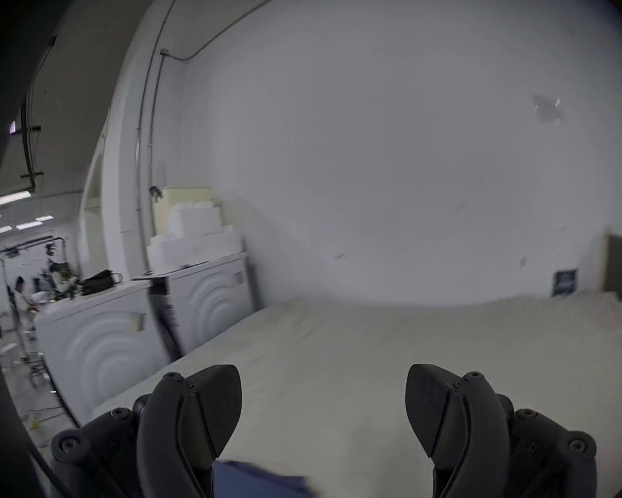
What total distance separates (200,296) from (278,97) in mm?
1307

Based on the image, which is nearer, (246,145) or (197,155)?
(246,145)

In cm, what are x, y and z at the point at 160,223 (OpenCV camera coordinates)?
(-95.7, -18.0, 119.0)

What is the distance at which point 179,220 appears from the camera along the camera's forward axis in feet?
3.316

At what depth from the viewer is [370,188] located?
106.8 centimetres

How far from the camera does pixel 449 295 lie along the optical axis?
0.938 m

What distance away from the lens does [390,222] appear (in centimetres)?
104.3

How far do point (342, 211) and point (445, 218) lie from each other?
1.743ft

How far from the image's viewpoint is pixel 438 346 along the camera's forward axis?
0.598 m

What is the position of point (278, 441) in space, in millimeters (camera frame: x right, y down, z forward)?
(-77, 412, 346)

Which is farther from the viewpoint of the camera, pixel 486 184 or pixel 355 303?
pixel 355 303

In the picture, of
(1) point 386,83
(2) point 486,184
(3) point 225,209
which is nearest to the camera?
(2) point 486,184

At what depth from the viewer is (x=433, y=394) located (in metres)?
0.070

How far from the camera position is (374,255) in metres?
1.103

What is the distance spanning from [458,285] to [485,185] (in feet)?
1.689

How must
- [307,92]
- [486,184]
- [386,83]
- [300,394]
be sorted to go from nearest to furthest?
[300,394], [486,184], [386,83], [307,92]

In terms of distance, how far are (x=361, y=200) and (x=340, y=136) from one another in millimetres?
377

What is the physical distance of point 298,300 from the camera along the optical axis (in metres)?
1.317

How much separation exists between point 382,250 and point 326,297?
435mm

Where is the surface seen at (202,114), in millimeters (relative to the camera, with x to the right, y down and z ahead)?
(-983, -1232, 1607)

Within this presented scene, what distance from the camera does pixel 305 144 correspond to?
47.15 inches

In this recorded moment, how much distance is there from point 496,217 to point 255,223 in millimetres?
1407

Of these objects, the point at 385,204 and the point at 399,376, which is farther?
the point at 385,204
